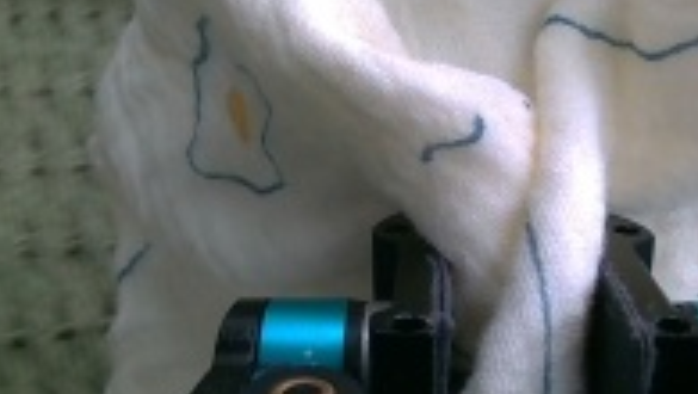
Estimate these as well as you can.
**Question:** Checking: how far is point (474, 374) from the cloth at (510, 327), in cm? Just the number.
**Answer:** 0.7

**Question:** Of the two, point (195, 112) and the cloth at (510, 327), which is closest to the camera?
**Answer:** cloth at (510, 327)

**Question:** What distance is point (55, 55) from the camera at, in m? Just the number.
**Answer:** 0.241

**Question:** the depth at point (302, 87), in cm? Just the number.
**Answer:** 10.0

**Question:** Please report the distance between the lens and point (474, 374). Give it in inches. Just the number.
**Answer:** 3.6

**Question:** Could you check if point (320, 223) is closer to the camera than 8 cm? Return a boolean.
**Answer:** false

